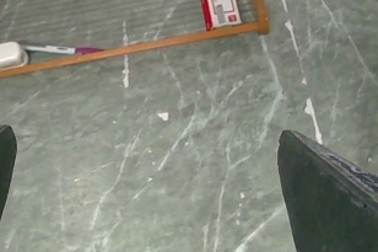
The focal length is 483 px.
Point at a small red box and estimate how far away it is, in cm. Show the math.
Location: (220, 5)
Opposite edges: (202, 8), (236, 1)
Apparent size = √((236 − 202)² + (8 − 1)²) = 35 px
True size ≈ 4.5 cm
Distance from the camera = focal length × true size ÷ apparent size = 483 × 4.5 ÷ 35 = 62.1 cm
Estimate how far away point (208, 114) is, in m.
0.601
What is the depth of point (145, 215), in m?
0.556
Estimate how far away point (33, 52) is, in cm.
67.5
